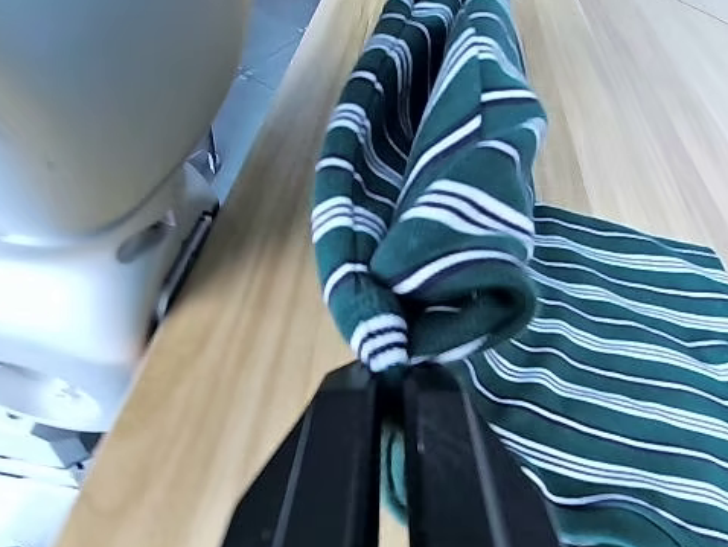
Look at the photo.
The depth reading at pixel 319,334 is 8 inches.
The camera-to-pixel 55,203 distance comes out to 5 inches.
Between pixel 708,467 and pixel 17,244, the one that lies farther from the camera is pixel 708,467.
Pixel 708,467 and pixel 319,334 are 7 inches apart.
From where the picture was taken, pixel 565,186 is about 13 inches away.
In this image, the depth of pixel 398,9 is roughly 8 inches.
